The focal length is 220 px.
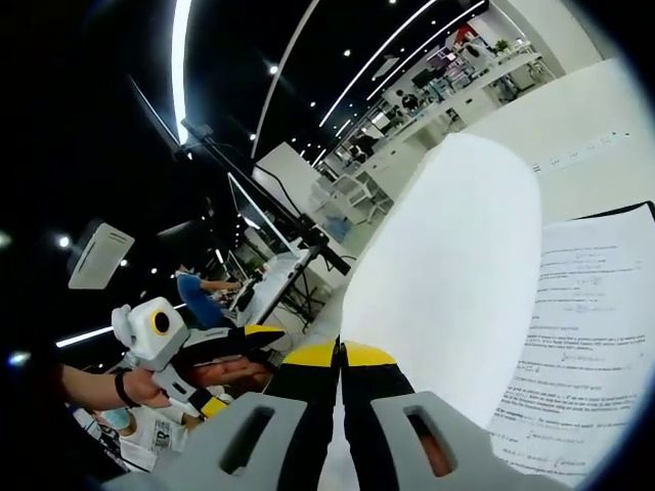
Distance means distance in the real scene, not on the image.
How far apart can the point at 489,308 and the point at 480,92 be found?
7.116 ft

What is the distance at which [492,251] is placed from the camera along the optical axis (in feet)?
0.722

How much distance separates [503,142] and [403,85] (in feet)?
18.557

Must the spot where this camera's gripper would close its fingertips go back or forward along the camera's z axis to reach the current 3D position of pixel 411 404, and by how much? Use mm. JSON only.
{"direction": "back", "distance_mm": 74}

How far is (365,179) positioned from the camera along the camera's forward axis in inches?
121.32

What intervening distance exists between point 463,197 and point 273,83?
10.681 ft

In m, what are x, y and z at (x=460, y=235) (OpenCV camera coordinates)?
(0.198, -0.023, 0.306)

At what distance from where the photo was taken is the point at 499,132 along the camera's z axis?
1.345ft

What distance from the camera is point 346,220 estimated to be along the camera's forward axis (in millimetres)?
4099

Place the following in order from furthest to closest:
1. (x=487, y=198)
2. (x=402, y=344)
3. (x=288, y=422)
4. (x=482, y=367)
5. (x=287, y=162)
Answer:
(x=287, y=162) > (x=487, y=198) > (x=402, y=344) > (x=482, y=367) > (x=288, y=422)

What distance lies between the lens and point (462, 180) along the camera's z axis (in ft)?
1.395

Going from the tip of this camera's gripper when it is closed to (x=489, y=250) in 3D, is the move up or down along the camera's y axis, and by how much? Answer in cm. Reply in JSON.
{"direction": "up", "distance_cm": 6.2}

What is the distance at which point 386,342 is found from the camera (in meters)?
0.268

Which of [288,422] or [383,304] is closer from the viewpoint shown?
[288,422]

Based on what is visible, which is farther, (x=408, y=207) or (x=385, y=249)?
(x=408, y=207)

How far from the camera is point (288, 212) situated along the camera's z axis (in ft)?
1.963

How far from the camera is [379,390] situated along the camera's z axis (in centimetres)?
6.4

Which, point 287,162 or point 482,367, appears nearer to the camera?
point 482,367

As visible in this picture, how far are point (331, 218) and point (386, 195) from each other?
1329 millimetres

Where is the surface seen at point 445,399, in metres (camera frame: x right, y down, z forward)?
(0.096, 0.131, 0.138)

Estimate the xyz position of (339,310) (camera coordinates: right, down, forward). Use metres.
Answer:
(0.007, 0.130, 0.455)

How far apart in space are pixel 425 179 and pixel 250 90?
3356 millimetres

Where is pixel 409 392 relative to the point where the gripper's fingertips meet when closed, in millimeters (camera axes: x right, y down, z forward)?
(22, -12, -64)

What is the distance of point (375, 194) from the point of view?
313.8 centimetres

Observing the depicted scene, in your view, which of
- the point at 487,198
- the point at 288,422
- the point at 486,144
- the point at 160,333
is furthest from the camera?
the point at 486,144

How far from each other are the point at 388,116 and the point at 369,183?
3.058 metres

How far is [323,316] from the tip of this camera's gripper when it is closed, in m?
0.372
